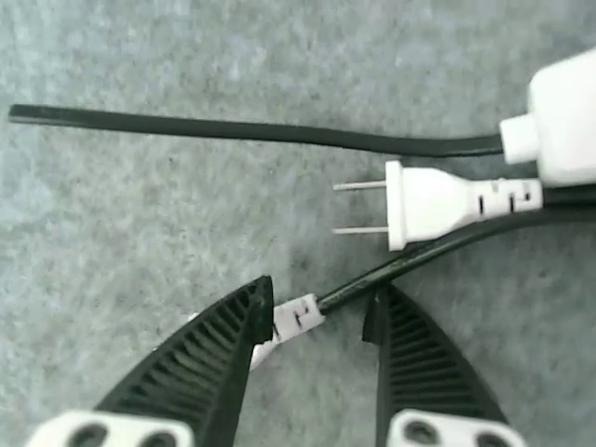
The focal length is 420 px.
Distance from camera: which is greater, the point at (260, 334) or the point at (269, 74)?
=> point at (269, 74)
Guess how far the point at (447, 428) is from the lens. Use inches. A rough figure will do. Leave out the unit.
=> 3
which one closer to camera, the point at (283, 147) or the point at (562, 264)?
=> point at (562, 264)
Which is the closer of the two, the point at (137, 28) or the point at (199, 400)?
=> point at (199, 400)
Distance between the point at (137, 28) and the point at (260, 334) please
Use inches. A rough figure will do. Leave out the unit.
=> 5
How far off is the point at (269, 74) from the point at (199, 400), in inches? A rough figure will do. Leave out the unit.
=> 4
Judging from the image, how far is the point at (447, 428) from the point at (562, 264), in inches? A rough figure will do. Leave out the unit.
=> 3
